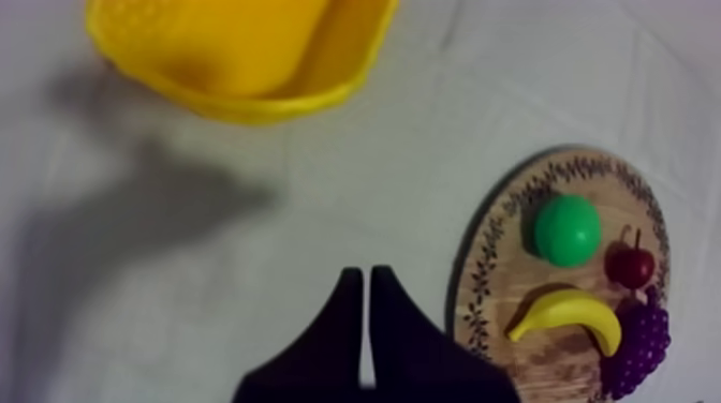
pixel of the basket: (248, 65)
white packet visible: Nope
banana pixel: (564, 317)
